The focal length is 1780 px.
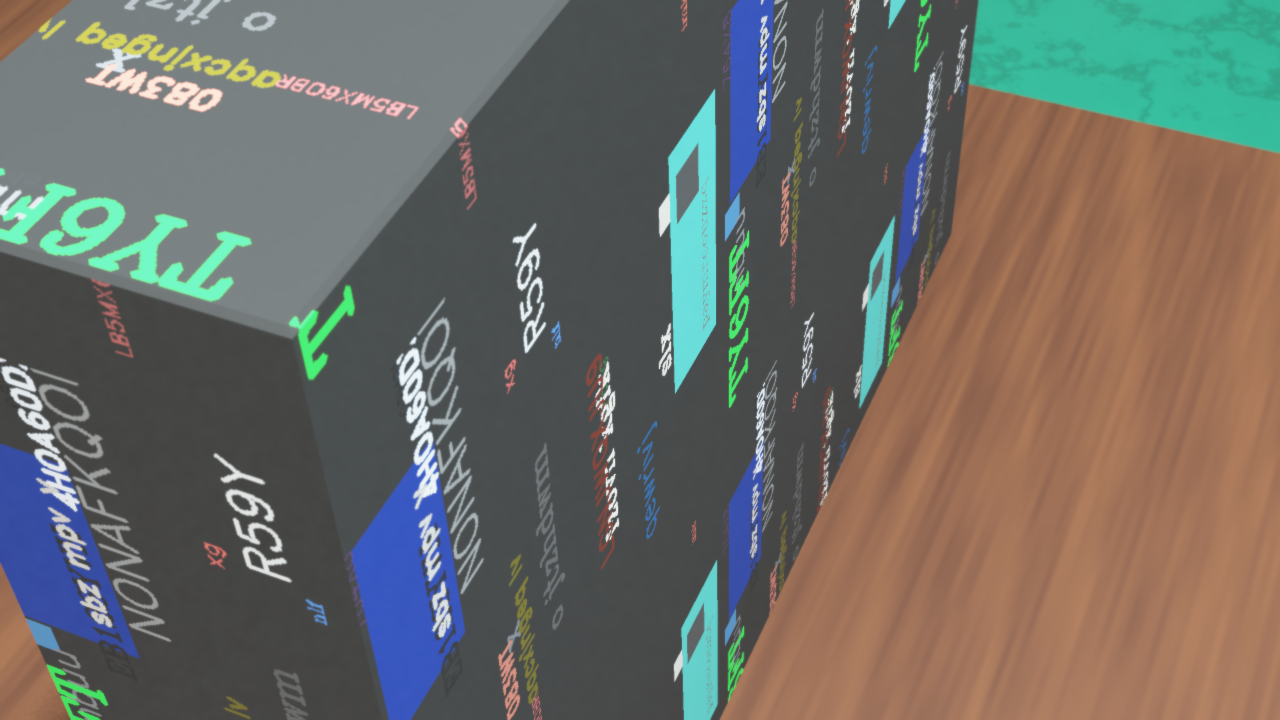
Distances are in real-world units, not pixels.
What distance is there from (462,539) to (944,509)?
0.227 m

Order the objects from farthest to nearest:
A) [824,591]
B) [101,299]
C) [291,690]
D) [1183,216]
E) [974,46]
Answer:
[974,46], [1183,216], [824,591], [291,690], [101,299]

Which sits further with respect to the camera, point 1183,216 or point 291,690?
point 1183,216

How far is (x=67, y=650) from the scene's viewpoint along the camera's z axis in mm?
237

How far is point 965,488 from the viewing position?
0.431m

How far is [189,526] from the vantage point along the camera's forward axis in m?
0.201

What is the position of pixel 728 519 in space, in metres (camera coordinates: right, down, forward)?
(0.017, 0.031, 0.345)

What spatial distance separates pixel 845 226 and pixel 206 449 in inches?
8.20

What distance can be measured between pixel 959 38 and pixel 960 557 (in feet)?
0.413

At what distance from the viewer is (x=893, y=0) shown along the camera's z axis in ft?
1.178

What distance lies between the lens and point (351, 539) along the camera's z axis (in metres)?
0.192

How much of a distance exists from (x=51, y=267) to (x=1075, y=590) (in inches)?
11.30

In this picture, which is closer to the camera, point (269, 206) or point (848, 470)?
point (269, 206)

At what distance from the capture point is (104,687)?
240 mm

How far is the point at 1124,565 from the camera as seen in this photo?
413 mm

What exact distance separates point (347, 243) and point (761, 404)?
178 millimetres

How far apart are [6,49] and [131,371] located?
436mm

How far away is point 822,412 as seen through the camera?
40.0cm

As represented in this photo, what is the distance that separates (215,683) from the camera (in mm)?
225

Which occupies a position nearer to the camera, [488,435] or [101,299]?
[101,299]

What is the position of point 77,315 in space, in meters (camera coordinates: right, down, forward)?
(-0.057, -0.005, 0.181)

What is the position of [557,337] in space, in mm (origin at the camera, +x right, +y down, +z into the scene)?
(-11, -3, 233)

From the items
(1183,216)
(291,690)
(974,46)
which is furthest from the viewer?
(974,46)
